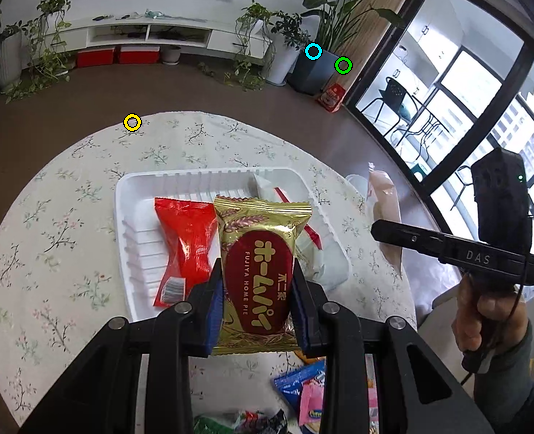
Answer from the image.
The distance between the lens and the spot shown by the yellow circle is 12.9 inches.
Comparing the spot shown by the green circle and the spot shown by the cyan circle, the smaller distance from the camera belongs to the spot shown by the cyan circle.
